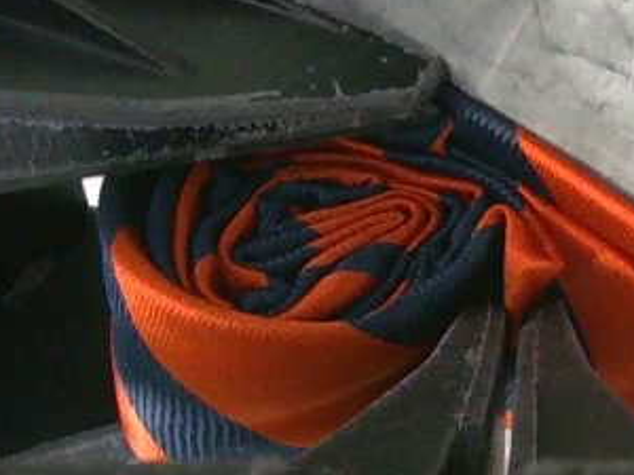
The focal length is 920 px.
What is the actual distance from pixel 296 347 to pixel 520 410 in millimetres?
45

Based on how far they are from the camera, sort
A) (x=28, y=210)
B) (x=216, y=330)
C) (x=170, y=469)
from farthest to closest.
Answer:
1. (x=28, y=210)
2. (x=216, y=330)
3. (x=170, y=469)

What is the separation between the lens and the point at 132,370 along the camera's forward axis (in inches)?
5.57

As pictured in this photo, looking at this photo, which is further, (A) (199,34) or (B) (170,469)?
(A) (199,34)

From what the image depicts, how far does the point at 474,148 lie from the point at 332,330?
0.119ft

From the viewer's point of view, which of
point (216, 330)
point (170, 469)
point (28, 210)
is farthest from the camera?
point (28, 210)

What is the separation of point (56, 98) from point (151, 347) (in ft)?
0.118

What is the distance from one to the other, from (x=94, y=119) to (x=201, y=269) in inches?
1.06

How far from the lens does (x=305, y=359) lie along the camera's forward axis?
0.429 ft

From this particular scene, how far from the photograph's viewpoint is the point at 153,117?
0.130m

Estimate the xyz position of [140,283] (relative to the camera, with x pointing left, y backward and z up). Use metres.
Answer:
(0.023, -0.136, -0.006)

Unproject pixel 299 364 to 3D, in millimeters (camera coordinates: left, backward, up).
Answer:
(2, -131, -17)

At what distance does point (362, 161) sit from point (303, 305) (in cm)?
2.6

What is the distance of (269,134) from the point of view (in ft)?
0.439

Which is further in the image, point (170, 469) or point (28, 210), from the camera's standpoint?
point (28, 210)

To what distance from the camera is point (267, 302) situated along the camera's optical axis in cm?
13.9

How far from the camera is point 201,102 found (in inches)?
5.22

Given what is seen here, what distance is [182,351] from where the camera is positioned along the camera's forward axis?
5.31 inches

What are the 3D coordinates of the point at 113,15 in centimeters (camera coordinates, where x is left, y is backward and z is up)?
(3.0, -14.8, 3.4)

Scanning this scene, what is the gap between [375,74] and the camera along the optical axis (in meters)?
0.137

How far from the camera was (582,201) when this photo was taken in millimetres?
127

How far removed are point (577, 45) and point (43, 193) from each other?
12.0 cm
